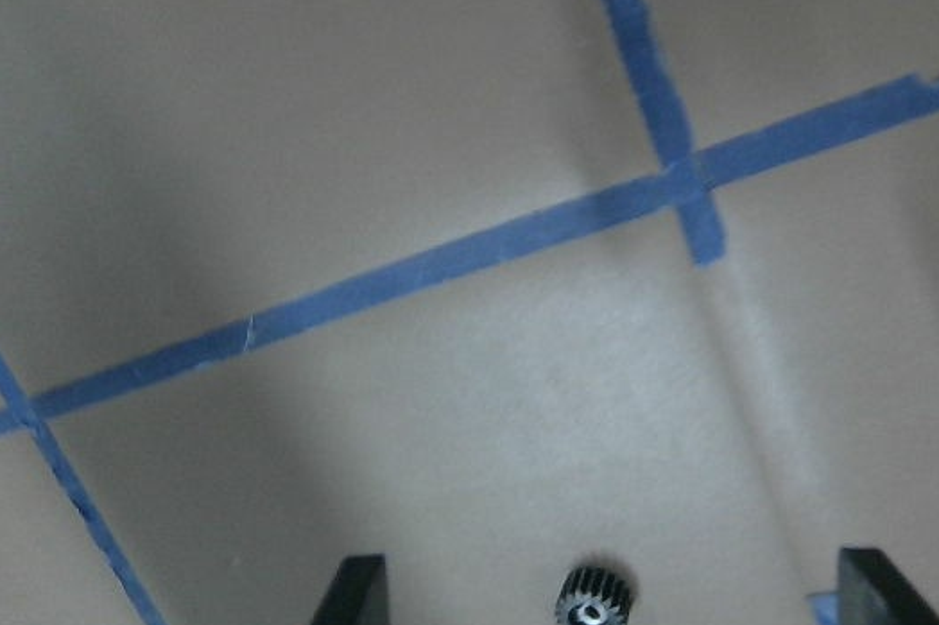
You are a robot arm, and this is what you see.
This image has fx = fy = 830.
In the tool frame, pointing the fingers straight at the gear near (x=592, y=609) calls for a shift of 0.1 cm to the right and 4.9 cm down.
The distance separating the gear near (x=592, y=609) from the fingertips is 9.8 cm.
